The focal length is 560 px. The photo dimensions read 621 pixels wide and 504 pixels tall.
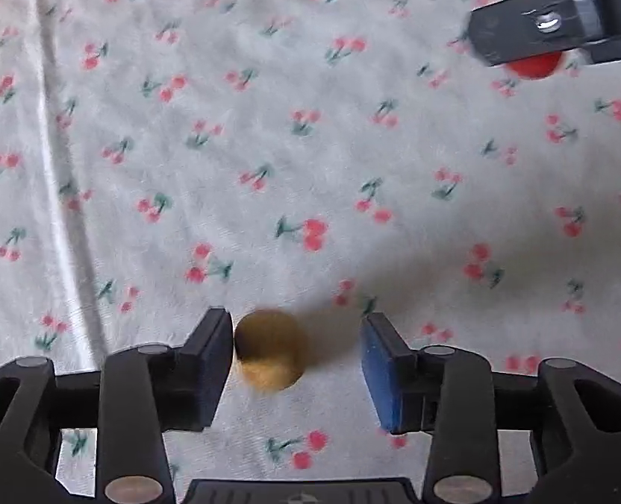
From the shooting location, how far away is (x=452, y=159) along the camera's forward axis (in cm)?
21.9

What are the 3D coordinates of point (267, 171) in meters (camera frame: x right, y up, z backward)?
(-0.017, 0.031, -0.213)

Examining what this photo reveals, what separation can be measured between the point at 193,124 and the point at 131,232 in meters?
0.052

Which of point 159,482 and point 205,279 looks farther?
point 205,279

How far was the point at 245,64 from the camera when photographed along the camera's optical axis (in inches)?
9.15

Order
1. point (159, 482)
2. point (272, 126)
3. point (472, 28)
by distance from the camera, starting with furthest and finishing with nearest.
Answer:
point (272, 126)
point (472, 28)
point (159, 482)

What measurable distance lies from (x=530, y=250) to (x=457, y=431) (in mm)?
145

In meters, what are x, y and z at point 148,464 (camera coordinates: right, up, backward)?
(-0.021, -0.029, -0.069)

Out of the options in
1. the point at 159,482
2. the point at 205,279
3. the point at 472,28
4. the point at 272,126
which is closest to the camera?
the point at 159,482

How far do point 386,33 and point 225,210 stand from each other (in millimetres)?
114

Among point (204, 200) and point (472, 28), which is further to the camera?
point (204, 200)

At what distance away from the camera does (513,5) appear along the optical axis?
145 millimetres

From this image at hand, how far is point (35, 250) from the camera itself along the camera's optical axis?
0.641 feet

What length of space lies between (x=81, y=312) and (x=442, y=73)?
18.1 cm

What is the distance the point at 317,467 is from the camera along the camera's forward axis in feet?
0.571

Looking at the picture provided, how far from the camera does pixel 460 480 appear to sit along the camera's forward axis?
66 mm

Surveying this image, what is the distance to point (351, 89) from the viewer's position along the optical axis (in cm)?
23.0

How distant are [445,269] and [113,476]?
6.16 inches

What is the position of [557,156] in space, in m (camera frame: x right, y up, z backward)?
(0.107, 0.039, -0.222)

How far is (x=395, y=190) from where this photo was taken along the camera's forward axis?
213 mm

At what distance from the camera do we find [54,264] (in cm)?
19.4

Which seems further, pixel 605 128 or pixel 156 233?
pixel 605 128
